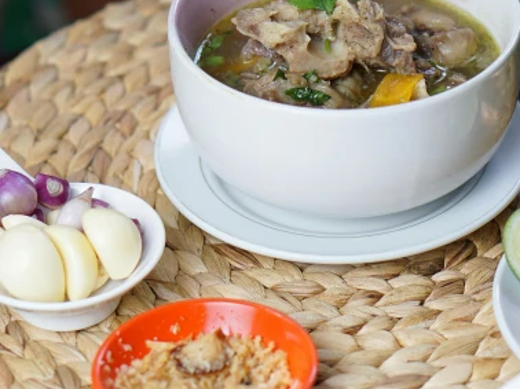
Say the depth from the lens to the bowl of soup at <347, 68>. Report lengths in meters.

About 0.808 meters

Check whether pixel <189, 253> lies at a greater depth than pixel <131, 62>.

No

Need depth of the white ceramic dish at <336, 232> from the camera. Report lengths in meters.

About 0.800 meters

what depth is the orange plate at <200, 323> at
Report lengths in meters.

About 0.754 meters

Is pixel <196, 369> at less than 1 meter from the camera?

Yes

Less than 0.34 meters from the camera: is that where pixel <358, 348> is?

No

